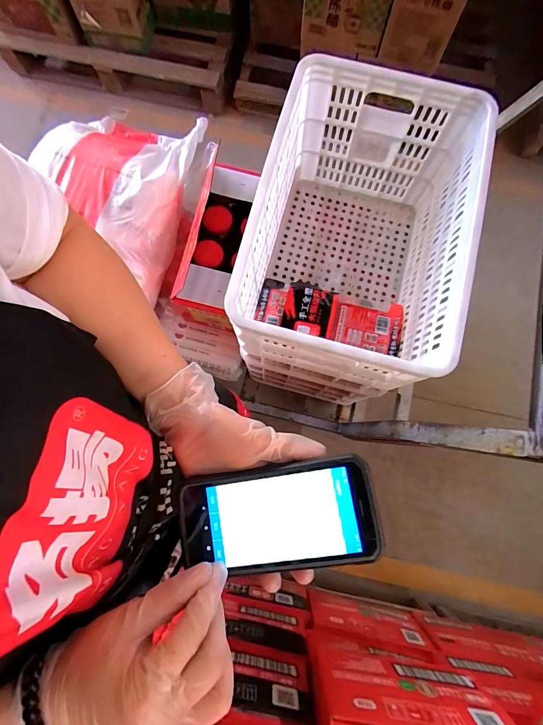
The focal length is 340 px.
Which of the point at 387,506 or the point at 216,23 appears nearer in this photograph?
the point at 387,506

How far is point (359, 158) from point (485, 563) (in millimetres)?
1357

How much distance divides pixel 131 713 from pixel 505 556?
1.44 meters

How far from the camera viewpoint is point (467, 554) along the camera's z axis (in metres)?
1.20

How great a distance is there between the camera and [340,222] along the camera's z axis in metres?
0.87

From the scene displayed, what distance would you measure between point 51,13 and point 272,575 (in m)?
2.04

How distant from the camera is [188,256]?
2.684 feet

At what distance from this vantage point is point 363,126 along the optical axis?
2.404ft

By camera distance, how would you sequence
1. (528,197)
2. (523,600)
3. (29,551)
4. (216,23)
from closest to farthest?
1. (29,551)
2. (523,600)
3. (216,23)
4. (528,197)

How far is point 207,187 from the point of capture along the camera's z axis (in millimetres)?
852

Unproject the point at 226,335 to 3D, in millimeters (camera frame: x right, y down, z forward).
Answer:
(-129, -77, 988)

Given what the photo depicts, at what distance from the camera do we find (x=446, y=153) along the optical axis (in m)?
0.75

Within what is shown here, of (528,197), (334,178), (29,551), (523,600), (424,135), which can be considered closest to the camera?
(29,551)

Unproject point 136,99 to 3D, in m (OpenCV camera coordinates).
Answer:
(-0.583, -1.131, 1.474)

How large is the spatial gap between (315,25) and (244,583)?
1.92m

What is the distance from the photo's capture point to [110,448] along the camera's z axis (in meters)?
0.24

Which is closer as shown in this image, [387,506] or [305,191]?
[305,191]

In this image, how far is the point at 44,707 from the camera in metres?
0.21

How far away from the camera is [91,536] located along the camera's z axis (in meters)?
0.24

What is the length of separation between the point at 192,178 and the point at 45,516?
1047 mm

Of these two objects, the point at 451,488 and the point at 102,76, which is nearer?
the point at 451,488

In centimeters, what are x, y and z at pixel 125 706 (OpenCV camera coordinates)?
(-8.4, 19.8, 19.8)

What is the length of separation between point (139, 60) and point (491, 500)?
2207 millimetres
